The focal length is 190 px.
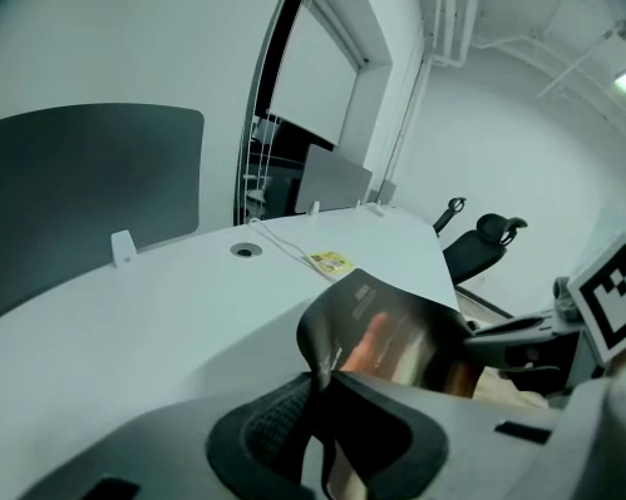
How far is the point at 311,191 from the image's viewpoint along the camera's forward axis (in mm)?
686

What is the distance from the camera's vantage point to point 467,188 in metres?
1.885

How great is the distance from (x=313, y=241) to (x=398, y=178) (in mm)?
2230

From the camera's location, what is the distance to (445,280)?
0.523 m

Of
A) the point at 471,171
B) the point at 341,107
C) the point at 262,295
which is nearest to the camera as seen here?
the point at 262,295

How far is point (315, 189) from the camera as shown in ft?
2.308

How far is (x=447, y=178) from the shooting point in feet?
6.463

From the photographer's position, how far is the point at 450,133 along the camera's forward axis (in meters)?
1.796

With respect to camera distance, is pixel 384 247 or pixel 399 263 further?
pixel 384 247

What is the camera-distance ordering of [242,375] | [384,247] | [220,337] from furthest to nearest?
[384,247] → [220,337] → [242,375]

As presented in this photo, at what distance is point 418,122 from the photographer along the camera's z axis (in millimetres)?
1932

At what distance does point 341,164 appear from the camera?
31.19 inches

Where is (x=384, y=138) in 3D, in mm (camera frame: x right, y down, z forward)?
(592, -959, 1439)

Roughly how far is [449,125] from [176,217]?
2802mm

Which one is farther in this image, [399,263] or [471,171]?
[471,171]

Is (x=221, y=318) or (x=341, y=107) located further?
(x=341, y=107)

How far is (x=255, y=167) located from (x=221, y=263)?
554 mm

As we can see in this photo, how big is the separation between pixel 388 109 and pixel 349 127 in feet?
1.302

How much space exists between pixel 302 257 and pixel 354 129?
1161mm

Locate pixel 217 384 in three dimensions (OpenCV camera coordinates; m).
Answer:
(-0.095, 0.128, 0.144)

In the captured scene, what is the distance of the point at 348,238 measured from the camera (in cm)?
60.3

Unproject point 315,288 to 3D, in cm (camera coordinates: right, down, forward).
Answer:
(0.4, 6.8, 32.3)

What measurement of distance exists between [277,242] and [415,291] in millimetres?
353
